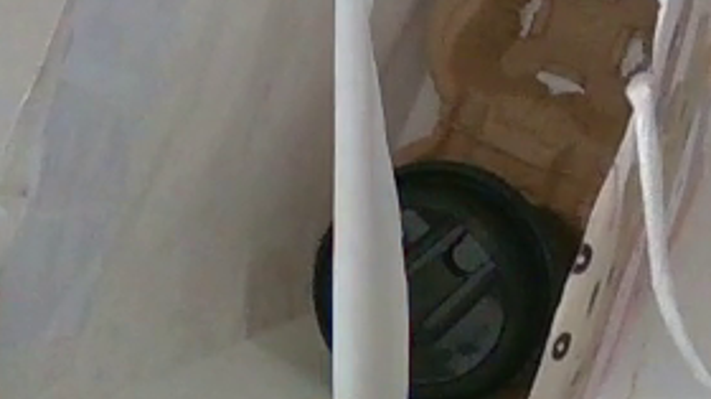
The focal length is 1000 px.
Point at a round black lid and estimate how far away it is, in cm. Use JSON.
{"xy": [438, 275], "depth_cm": 34.0}
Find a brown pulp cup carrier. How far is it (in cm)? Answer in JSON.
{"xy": [562, 39], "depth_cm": 43.8}
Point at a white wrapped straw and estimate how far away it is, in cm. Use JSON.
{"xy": [356, 151], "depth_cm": 11.7}
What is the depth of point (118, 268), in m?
0.276
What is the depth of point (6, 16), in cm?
55.0
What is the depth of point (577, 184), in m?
0.402
